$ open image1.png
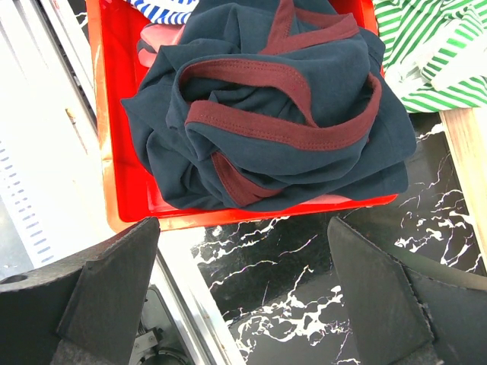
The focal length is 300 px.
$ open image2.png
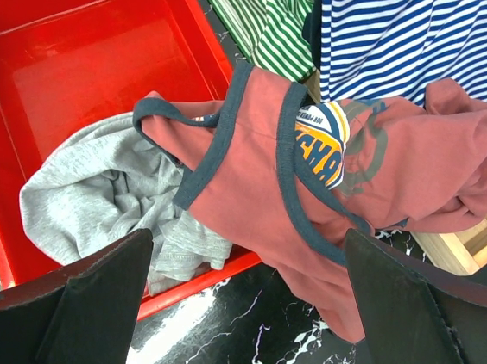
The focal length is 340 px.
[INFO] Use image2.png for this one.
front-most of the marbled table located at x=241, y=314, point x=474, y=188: point x=474, y=188
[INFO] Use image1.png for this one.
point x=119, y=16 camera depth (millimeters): 336
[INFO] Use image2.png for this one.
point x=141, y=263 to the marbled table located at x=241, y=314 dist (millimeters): 288
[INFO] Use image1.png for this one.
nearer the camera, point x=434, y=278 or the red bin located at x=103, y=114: point x=434, y=278
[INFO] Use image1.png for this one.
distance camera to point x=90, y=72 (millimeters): 372
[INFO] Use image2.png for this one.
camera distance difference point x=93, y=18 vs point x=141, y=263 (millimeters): 341
